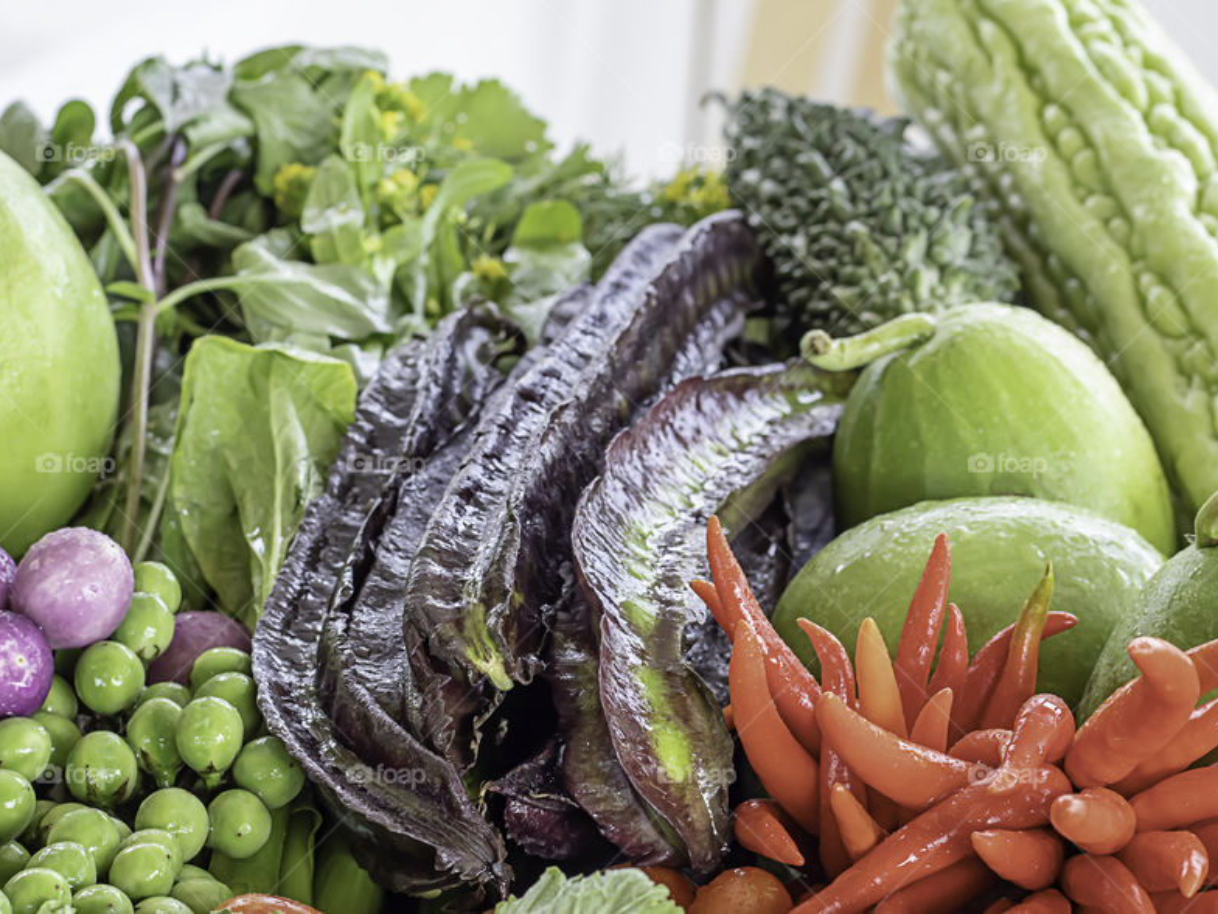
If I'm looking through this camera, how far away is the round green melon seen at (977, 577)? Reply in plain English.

Around 34.6 centimetres.

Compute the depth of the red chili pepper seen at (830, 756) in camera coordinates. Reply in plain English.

Somewhere near 29.6 centimetres.

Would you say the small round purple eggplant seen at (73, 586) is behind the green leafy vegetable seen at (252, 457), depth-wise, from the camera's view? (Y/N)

N

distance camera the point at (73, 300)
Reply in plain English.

That's 39.8 centimetres.

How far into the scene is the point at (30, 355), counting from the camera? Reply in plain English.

Somewhere near 38.3 centimetres.

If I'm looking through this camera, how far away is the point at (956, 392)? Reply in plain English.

39.3 centimetres from the camera.

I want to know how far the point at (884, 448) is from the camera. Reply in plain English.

39.7 centimetres, roughly.

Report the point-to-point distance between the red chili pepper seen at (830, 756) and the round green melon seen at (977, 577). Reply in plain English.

Estimated: 6.5 centimetres.

